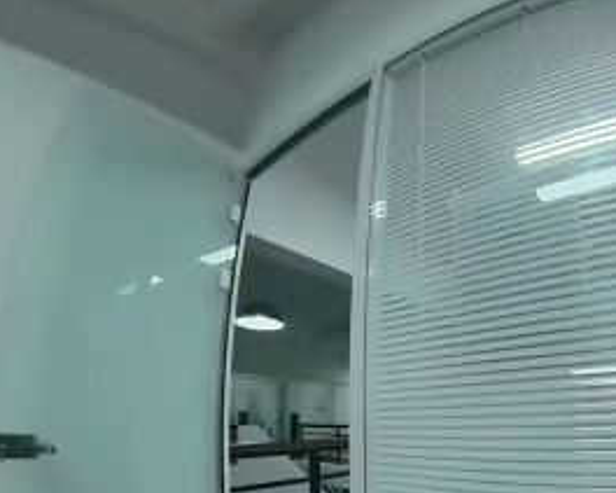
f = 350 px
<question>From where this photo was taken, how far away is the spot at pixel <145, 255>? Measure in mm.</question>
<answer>1526 mm</answer>
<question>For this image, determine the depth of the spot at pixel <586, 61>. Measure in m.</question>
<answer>0.699 m</answer>
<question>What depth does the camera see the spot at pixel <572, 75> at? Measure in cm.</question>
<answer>71.7 cm</answer>
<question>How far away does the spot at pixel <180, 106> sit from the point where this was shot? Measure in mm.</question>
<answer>1920 mm</answer>
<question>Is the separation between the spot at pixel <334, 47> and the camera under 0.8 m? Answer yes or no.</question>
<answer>no</answer>
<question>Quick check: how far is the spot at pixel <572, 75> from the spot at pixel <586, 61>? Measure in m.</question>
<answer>0.056 m</answer>
